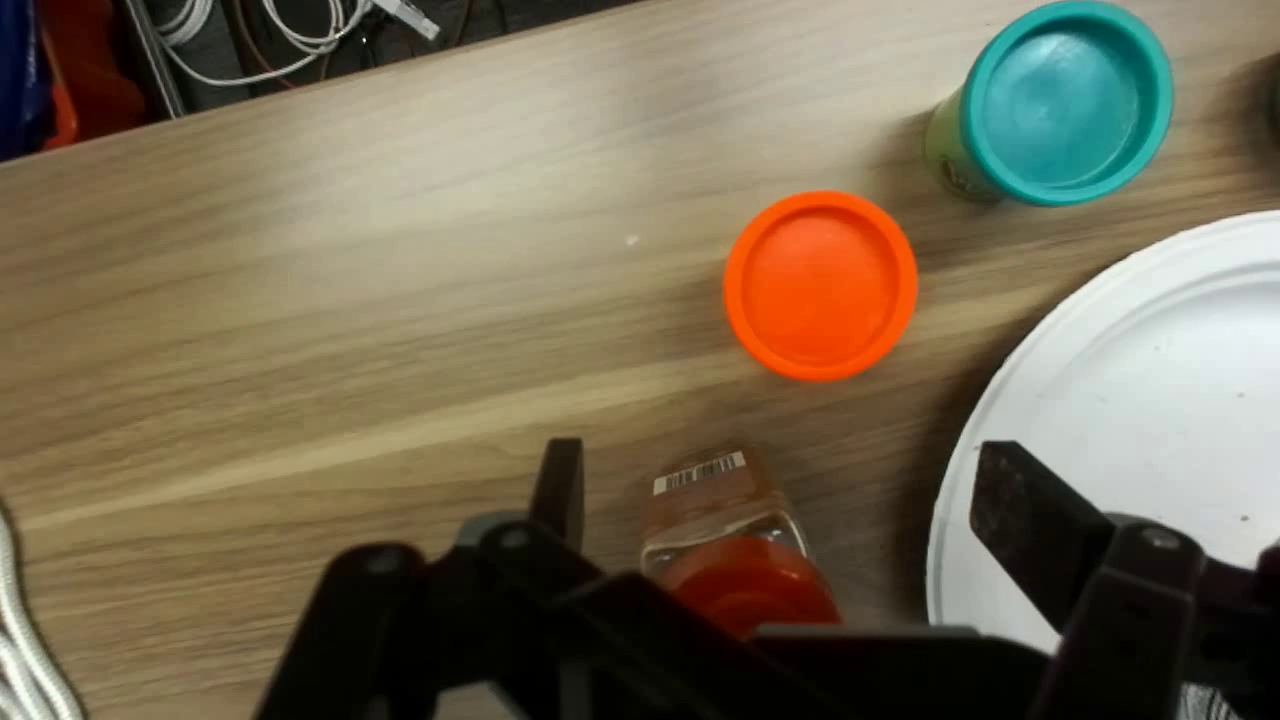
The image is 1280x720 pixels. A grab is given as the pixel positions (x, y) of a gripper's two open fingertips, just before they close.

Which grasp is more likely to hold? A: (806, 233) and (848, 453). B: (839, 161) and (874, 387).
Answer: B

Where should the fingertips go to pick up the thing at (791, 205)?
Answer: [[789, 404], [814, 165]]

